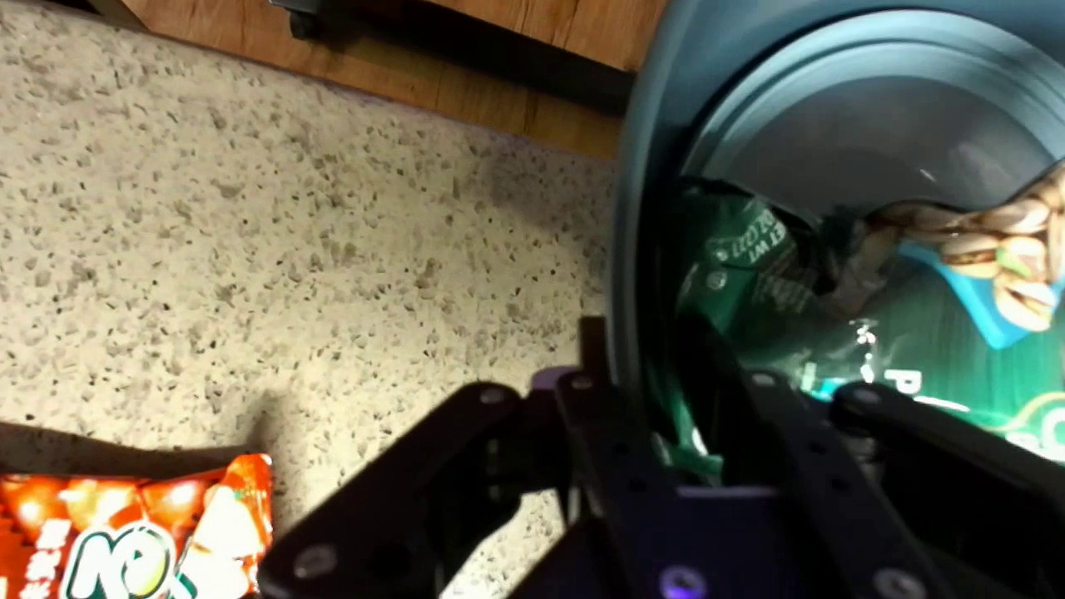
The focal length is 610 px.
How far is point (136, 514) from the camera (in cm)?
20.5
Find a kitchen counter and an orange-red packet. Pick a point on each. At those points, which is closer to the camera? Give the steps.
Kitchen counter: pixel (334, 250), depth ≈ 23.6 cm
Orange-red packet: pixel (142, 533), depth ≈ 20.4 cm
Depths: 20.4 < 23.6
Closer: orange-red packet
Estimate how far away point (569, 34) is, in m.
1.14
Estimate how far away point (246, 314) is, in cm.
22.9
